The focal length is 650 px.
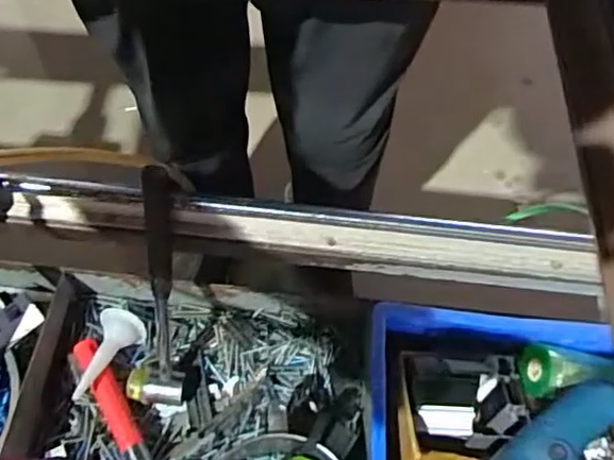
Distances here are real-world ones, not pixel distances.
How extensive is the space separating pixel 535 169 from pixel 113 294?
3.360ft

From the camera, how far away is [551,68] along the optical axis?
148.3 cm

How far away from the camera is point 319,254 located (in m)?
0.585

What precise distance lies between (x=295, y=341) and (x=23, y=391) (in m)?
0.283

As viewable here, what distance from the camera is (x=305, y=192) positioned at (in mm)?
936

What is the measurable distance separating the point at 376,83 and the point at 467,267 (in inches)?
8.88

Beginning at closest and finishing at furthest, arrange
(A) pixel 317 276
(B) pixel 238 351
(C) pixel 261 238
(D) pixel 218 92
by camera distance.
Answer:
(C) pixel 261 238 → (B) pixel 238 351 → (D) pixel 218 92 → (A) pixel 317 276

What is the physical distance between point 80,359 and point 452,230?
1.344 ft

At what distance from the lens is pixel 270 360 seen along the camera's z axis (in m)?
0.720

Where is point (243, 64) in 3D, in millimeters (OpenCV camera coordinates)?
(-83, -214, 829)

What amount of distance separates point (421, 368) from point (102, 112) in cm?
108.9

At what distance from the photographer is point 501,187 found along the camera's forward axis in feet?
4.636

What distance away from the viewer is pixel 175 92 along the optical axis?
72.5 centimetres

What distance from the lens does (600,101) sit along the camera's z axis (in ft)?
1.251

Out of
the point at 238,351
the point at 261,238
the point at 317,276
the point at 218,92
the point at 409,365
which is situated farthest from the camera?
the point at 317,276

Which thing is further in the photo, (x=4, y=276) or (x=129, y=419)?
(x=4, y=276)

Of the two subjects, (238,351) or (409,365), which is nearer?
(409,365)

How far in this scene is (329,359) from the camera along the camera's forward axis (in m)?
0.727

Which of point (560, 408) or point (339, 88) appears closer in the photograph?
point (560, 408)

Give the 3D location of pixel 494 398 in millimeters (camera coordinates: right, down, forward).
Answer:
(185, 167, 656)

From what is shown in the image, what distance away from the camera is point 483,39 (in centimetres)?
148.8

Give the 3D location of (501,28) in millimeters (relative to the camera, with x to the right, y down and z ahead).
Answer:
(445, -464, 1494)

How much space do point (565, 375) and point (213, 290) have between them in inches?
14.17
